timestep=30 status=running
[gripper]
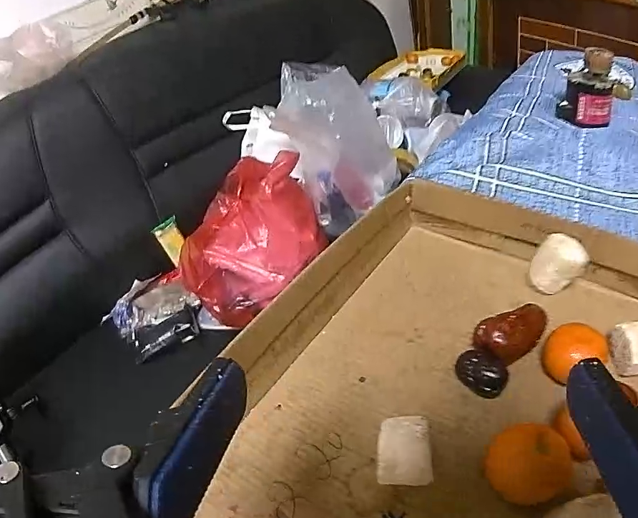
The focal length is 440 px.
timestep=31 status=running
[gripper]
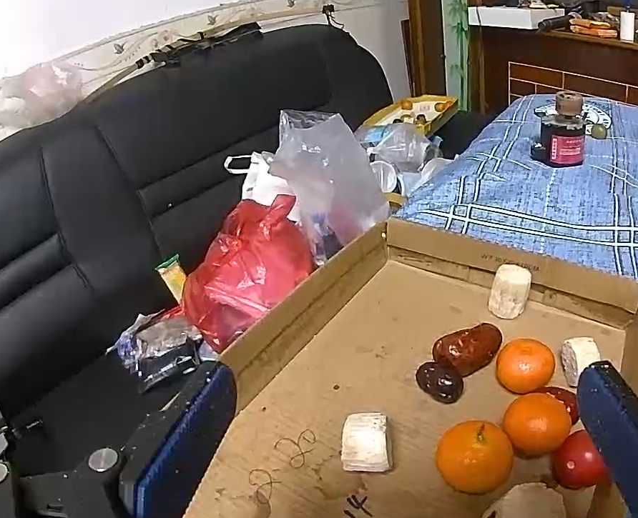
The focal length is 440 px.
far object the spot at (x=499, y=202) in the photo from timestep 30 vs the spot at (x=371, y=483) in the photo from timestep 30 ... the spot at (x=499, y=202) in the photo from timestep 30
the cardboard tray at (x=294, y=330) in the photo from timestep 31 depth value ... 27 centimeters
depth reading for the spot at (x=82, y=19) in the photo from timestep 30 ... 86 centimeters
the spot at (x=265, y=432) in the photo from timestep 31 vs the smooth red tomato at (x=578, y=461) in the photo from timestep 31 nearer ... the smooth red tomato at (x=578, y=461) in the photo from timestep 31
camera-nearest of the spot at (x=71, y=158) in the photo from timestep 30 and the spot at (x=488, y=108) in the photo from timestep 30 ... the spot at (x=488, y=108) in the photo from timestep 30
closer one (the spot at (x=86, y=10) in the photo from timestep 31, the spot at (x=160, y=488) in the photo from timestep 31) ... the spot at (x=160, y=488) in the photo from timestep 31
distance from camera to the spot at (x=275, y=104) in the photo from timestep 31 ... 111 centimeters
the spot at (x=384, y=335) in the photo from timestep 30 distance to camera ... 24 centimeters
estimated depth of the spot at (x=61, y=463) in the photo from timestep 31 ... 62 centimeters
